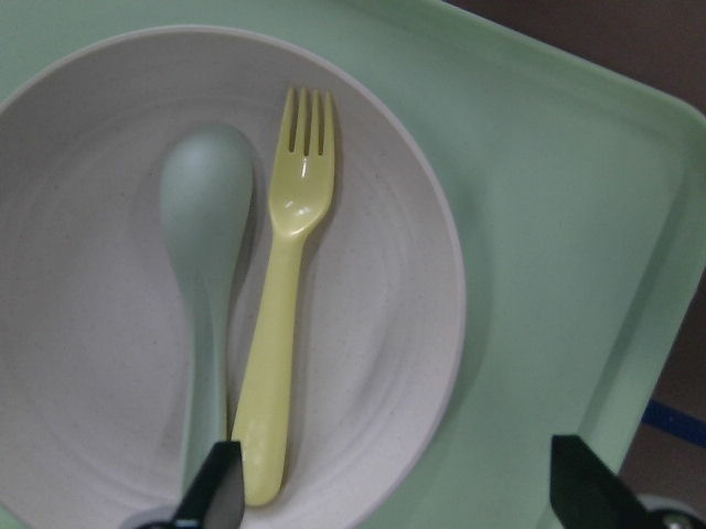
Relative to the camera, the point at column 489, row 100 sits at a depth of 0.210 m.
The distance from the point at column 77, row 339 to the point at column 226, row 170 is 0.092 m.
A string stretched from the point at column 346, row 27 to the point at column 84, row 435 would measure 0.198 m.
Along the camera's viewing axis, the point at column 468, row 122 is 0.210 m out.
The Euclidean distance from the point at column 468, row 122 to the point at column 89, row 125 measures 0.151 m.
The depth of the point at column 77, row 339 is 0.208 m.
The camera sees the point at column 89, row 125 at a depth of 0.200 m.
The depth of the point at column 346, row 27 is 0.210 m.
